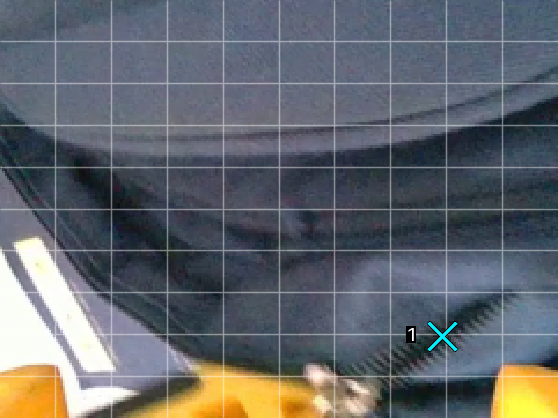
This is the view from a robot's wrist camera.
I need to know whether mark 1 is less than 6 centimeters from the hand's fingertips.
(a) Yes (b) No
a
